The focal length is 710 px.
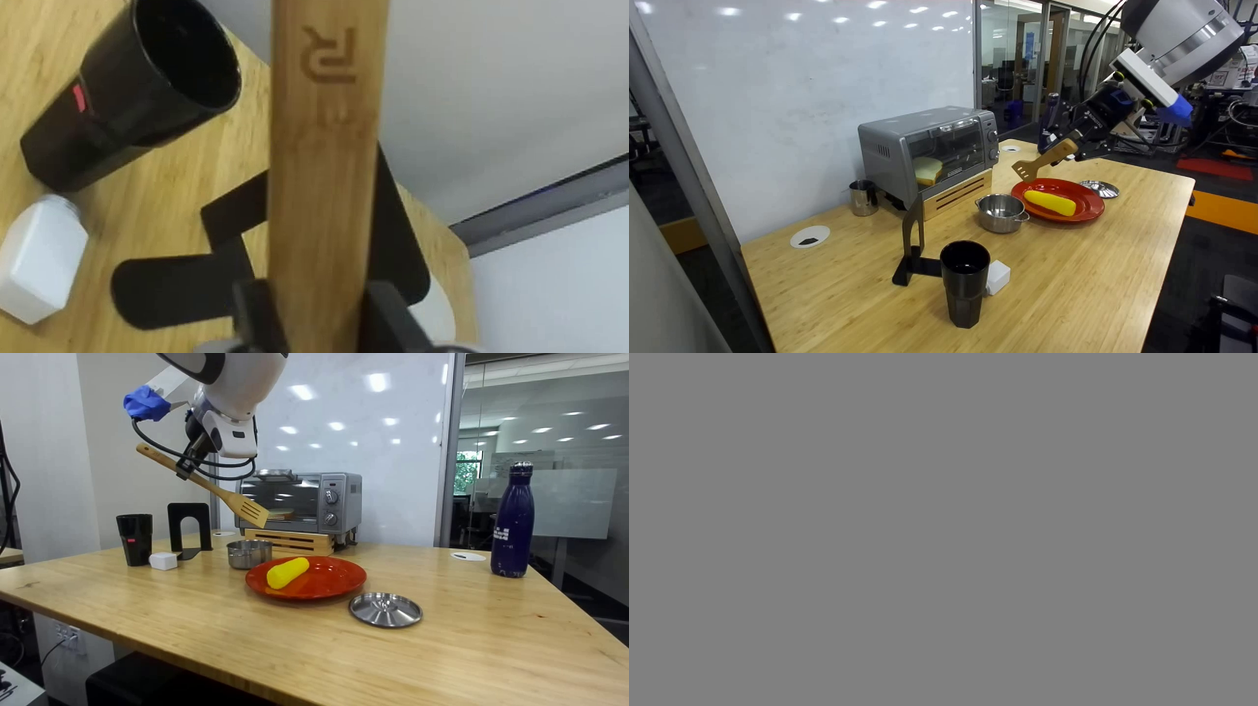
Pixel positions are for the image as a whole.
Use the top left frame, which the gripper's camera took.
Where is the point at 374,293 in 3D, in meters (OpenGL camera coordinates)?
(0.013, -0.027, -0.162)

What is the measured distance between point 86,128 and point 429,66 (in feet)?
1.799

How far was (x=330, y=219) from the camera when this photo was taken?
15.8 cm

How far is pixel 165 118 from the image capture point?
1.217 feet

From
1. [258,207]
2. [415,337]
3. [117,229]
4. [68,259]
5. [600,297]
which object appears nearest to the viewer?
[415,337]

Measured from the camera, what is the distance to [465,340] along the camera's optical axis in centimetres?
80.6

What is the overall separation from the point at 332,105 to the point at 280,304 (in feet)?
0.150

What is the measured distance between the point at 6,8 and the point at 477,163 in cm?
65.6

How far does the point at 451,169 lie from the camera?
974 mm

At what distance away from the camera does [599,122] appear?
91.1 cm

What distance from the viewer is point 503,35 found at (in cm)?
82.9

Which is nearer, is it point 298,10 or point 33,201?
point 298,10

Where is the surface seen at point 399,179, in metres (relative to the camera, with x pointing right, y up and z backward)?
(0.111, -0.005, -0.988)

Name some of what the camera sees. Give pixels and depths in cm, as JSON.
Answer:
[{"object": "handle", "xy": [328, 153], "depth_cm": 15.4}]

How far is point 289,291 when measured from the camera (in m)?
0.160

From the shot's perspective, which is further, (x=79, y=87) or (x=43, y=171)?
(x=43, y=171)

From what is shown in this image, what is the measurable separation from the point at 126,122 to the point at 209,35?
2.98 inches

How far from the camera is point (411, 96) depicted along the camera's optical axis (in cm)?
89.1
